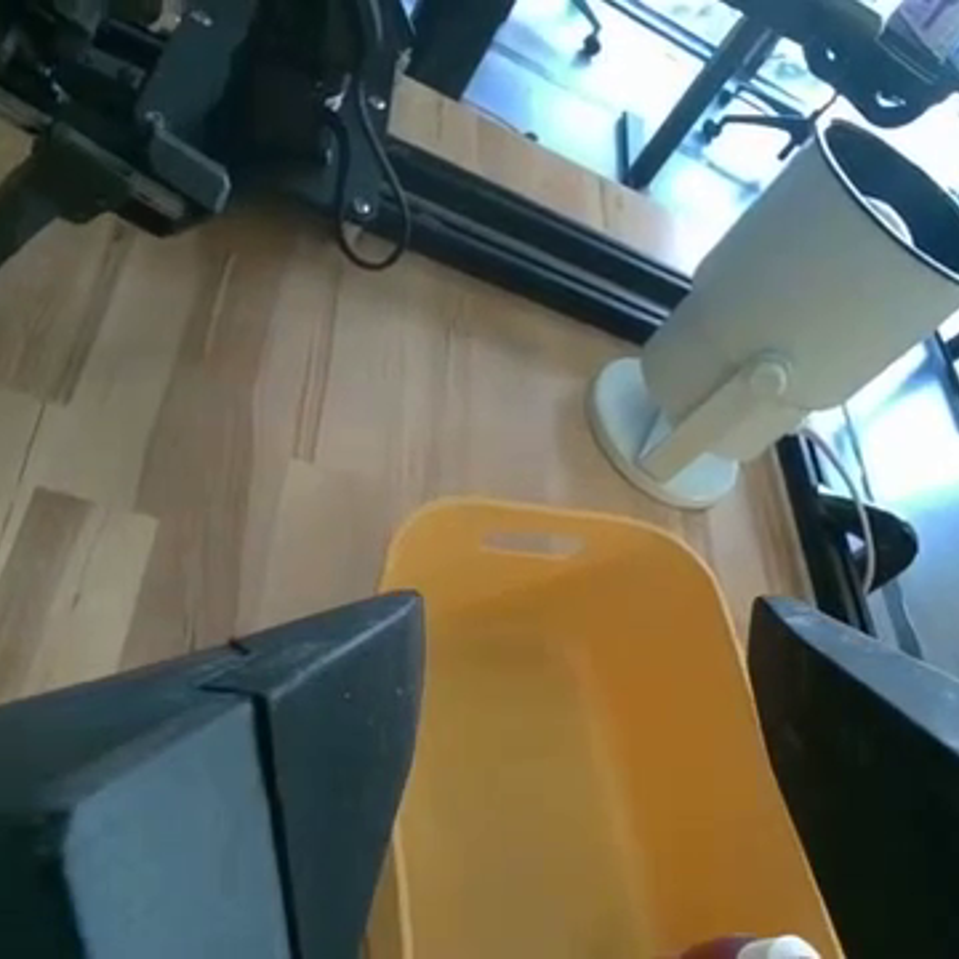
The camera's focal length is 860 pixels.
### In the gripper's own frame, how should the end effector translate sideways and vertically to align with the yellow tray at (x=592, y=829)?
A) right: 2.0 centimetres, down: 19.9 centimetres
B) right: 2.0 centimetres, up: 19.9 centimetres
A) right: 2.0 centimetres, down: 19.9 centimetres

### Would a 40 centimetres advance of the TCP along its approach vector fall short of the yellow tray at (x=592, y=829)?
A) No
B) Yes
A) No

